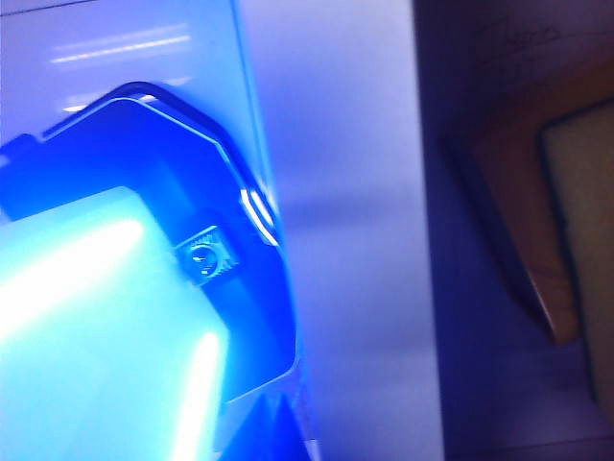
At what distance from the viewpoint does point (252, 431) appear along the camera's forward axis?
0.082m
